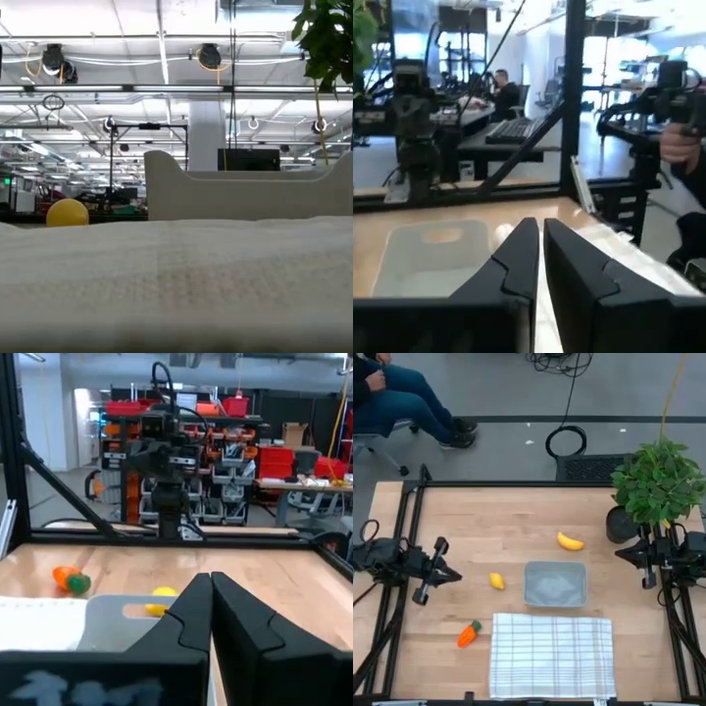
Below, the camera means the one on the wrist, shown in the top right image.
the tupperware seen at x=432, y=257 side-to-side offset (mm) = 131 to the left
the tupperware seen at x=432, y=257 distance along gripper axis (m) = 0.31
